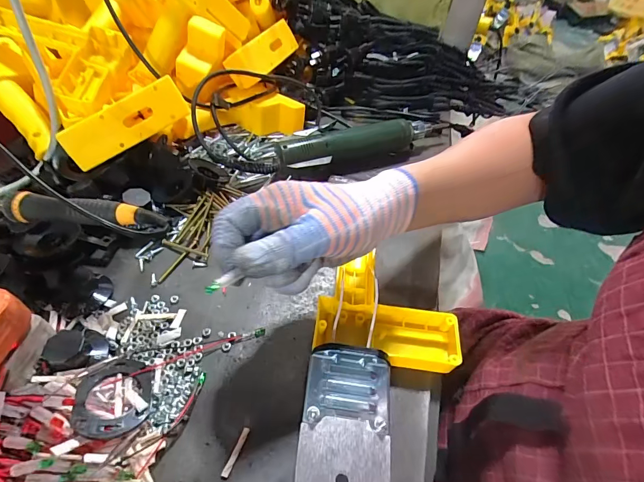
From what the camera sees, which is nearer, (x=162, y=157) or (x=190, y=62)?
(x=162, y=157)

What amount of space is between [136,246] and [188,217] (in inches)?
2.40

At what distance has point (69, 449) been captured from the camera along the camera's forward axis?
222mm

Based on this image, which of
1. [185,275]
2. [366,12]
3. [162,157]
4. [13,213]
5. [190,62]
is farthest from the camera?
[366,12]

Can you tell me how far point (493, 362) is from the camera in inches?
15.12

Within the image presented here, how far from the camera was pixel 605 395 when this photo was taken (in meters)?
0.216

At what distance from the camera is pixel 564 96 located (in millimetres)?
302

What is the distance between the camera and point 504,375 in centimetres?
35.7

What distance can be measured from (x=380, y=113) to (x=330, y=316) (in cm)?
37.3

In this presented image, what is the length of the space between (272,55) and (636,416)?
50.1 cm

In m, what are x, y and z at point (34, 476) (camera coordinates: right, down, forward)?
(-0.178, 0.146, 0.211)

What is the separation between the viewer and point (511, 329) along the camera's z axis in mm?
436

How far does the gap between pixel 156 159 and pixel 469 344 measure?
43.3cm

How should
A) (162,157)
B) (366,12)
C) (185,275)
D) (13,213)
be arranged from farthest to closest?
1. (366,12)
2. (162,157)
3. (185,275)
4. (13,213)

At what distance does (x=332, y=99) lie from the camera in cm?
57.9

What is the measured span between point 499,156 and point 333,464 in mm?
279

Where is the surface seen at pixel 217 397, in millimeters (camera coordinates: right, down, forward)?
(-80, 120, 269)

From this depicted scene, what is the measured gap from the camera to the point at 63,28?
41.4cm

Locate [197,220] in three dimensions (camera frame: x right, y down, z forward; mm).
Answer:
(-136, -22, 382)

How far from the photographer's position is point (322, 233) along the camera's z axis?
0.713ft

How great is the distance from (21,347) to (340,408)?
0.240 meters

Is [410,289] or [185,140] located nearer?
[410,289]
